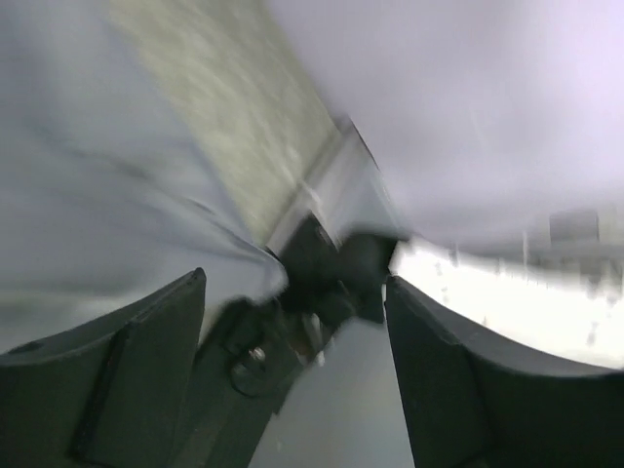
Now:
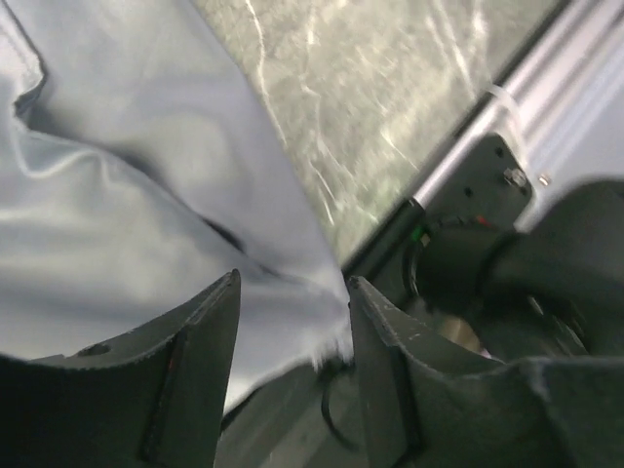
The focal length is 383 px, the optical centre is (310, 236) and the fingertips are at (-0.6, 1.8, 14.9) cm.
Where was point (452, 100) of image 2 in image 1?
[281, 189]
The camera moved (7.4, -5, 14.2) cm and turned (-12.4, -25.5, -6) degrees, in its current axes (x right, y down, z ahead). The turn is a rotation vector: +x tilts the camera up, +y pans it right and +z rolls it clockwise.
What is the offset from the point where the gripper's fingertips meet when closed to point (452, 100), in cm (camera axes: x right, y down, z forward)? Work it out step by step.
Same point in image 1: (281, 189)
Lens distortion: small, but the shift is too small to rely on once the turn is undone
Estimated depth ≈ 26.7 cm
Right of the camera = (x - centre x) × depth / focal length = (452 - 310) × 26.7 / 383 = 9.9 cm
Down from the camera = (y - centre y) × depth / focal length = (100 - 236) × 26.7 / 383 = -9.5 cm
Offset = (right, down, depth) - fingertips = (9.9, -9.5, 26.7) - (-0.6, 1.8, 14.9) = (10.5, -11.3, 11.8) cm
Would closing now pinch that exact spot? no
